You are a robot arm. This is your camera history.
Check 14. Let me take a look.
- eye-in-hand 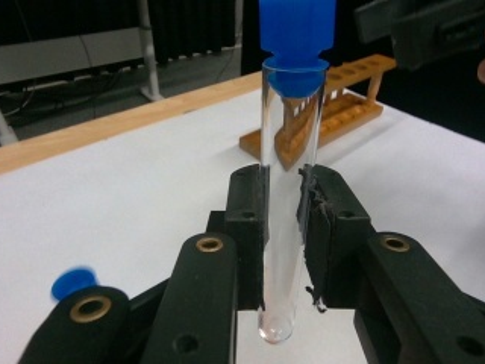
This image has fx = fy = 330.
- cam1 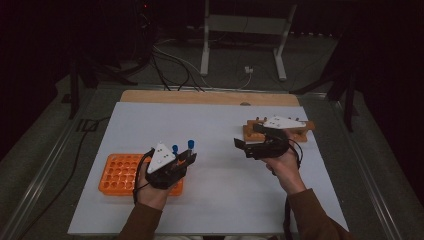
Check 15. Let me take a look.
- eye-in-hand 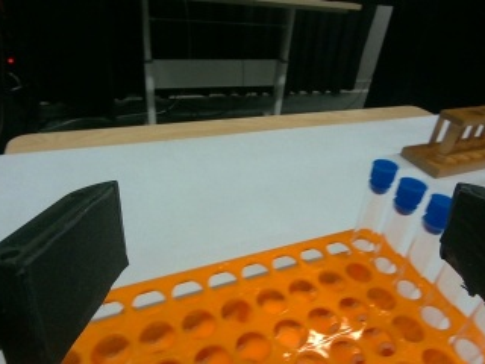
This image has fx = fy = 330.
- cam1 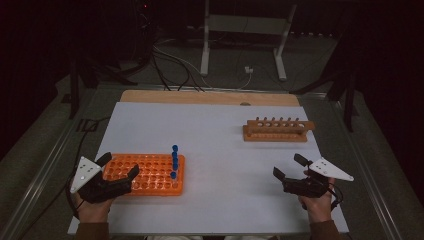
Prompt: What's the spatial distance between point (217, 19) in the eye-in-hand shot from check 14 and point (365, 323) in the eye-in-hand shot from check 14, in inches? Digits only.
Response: 107.9

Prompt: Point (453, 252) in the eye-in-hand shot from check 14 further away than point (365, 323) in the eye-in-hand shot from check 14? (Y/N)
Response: Y

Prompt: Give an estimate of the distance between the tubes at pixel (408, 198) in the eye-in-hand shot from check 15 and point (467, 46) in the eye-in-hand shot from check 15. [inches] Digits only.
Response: 49.0

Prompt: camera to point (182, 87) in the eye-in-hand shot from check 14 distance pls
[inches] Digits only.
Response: 83.8

